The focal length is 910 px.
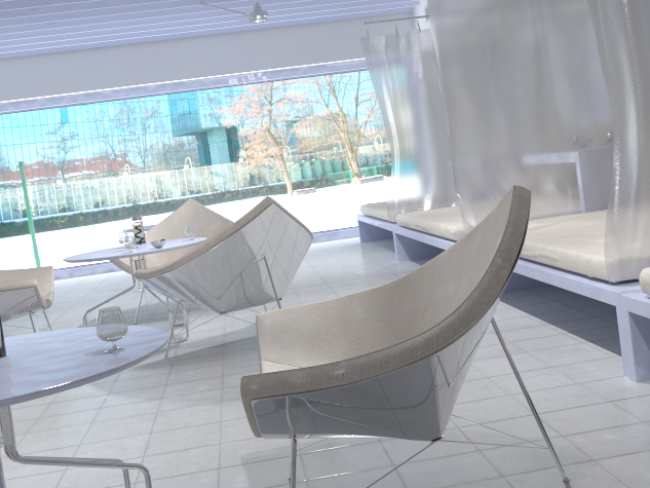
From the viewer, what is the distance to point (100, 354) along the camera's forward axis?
1.95 m

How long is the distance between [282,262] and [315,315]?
76.7 inches

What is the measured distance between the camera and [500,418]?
9.51ft

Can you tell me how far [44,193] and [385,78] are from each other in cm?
593

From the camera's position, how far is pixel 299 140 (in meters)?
11.9

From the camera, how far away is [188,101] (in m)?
11.7

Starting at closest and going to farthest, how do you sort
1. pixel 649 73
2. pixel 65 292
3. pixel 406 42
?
1. pixel 649 73
2. pixel 406 42
3. pixel 65 292

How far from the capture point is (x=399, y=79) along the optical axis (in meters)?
7.43

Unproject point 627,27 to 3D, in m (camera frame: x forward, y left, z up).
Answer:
(3.01, -1.02, 0.73)

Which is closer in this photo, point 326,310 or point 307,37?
point 326,310

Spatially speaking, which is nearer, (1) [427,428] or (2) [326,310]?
(1) [427,428]

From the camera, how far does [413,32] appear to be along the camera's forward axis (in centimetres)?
738

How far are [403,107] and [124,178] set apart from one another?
5.36 m

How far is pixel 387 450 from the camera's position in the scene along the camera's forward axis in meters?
2.75

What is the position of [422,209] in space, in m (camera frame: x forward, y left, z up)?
(7.49, -0.81, 0.29)

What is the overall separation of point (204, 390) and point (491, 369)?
47.1 inches

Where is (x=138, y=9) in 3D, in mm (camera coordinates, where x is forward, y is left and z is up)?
(8152, 1680, 2106)

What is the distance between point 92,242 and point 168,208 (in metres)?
1.06

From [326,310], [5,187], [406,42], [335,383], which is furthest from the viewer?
[5,187]

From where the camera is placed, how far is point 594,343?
12.2ft

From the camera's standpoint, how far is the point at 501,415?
293cm

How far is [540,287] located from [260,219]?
73.8 inches

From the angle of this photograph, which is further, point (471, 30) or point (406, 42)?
point (406, 42)
